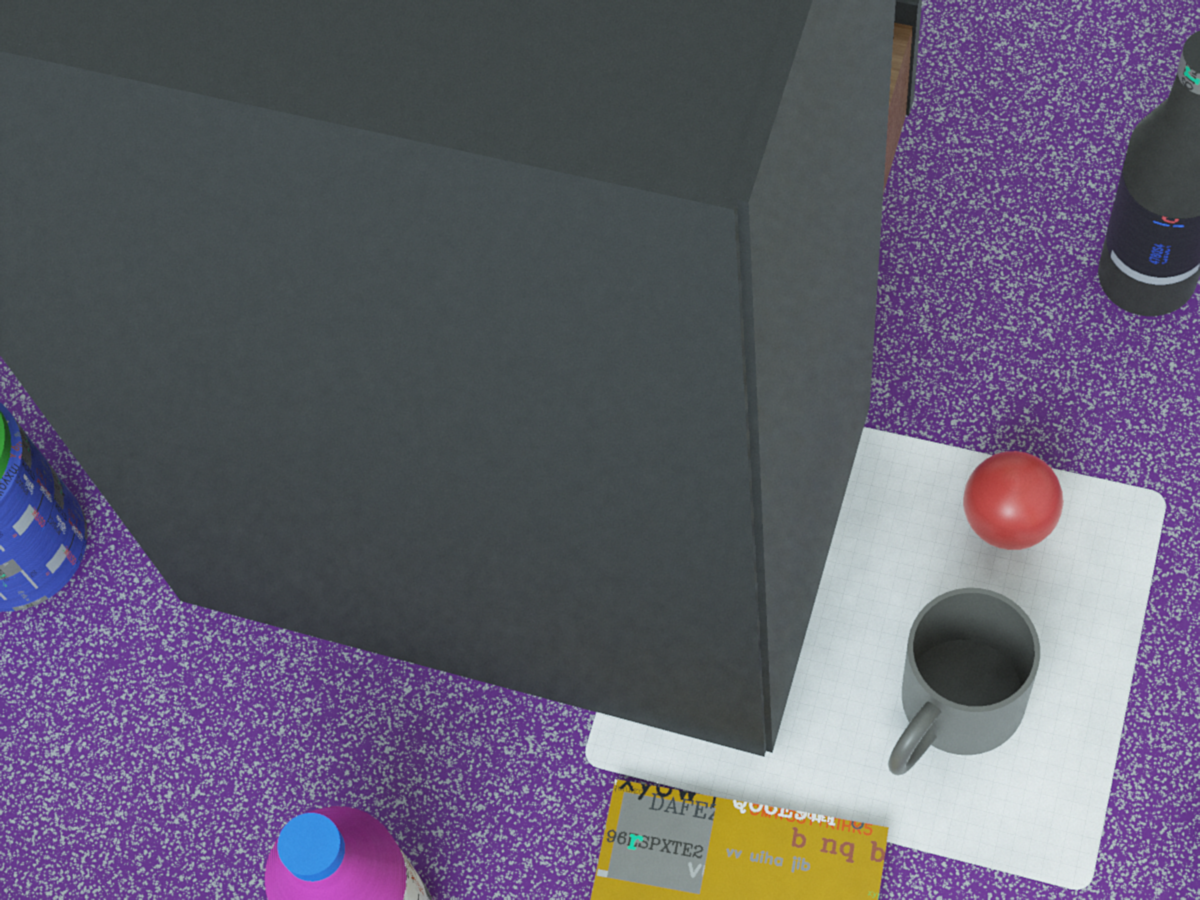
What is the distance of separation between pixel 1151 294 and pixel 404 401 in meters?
0.567

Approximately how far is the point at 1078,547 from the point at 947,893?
0.219 m

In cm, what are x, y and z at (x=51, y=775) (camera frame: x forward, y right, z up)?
(124.5, -31.7, -18.8)

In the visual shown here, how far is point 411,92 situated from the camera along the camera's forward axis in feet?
2.317

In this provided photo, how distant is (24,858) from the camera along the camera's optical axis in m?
1.226

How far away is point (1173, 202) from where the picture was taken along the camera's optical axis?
1.191 m

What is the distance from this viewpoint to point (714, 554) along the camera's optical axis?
0.952 m

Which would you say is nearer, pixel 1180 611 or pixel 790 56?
pixel 790 56

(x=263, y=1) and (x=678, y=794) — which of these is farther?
(x=678, y=794)

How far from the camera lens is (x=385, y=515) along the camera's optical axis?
40.77 inches

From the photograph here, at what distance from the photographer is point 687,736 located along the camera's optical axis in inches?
48.09

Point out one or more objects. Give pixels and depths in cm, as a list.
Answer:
- ball [1013, 500]: 120.7 cm

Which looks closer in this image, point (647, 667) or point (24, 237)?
point (24, 237)

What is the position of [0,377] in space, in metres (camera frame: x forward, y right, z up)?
(1.359, -0.378, 0.046)

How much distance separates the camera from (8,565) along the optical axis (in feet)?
4.040

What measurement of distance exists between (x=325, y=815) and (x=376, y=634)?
0.174 meters

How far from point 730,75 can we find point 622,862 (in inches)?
23.52

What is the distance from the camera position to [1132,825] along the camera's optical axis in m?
1.180
